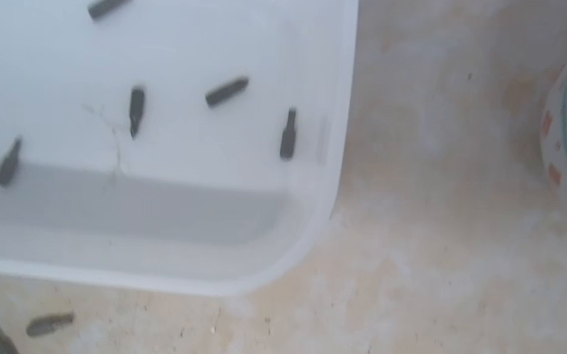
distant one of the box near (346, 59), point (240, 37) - point (240, 37)
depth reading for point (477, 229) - 23.2cm
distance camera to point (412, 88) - 23.9cm
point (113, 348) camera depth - 21.8cm
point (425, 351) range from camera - 22.3cm
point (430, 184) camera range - 23.3cm
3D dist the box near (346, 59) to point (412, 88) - 7.9cm
